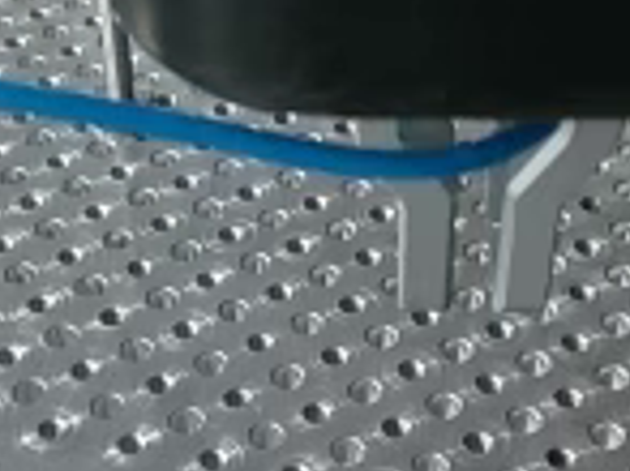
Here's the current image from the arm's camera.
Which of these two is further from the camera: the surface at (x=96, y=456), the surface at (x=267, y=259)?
The surface at (x=267, y=259)
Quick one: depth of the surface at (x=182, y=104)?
42.1 cm
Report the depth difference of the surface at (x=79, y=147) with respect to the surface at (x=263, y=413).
8.1 cm
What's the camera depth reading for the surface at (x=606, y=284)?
35.4 cm
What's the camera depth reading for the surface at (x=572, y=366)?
33.0 cm
